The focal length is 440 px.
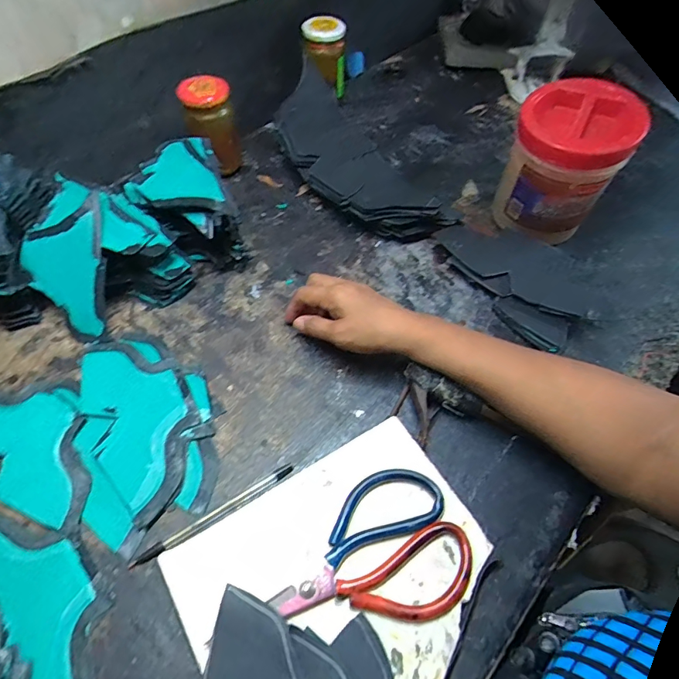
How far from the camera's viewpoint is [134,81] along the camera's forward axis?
0.538 meters

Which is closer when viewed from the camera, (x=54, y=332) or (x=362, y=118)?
(x=54, y=332)

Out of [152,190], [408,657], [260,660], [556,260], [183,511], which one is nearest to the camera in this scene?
[260,660]

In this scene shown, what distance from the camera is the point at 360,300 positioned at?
1.358 feet

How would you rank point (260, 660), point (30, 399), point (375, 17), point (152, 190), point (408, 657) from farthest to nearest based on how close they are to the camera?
point (375, 17) → point (152, 190) → point (30, 399) → point (408, 657) → point (260, 660)

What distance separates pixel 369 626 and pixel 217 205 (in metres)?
0.389

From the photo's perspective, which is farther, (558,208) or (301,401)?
(558,208)

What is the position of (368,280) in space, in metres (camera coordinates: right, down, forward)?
(0.034, -0.070, 0.519)

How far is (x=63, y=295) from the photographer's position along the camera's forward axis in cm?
43.9

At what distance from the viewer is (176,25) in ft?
1.761

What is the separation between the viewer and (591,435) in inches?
13.90

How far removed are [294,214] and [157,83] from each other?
0.237 meters

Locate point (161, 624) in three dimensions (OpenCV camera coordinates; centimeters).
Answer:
(-13.3, 21.2, 32.7)

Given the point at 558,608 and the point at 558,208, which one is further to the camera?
the point at 558,208

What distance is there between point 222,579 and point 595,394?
0.322 meters

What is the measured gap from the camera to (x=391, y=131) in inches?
26.76

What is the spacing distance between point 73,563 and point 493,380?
0.370 meters

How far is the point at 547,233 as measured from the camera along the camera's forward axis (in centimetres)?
52.9

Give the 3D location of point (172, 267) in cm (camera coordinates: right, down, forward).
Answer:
(-17.9, -7.7, 46.9)

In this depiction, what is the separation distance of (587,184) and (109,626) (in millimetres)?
592

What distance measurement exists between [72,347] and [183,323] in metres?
0.113

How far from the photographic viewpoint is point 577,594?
1.248 ft

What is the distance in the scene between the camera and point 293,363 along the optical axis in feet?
1.480
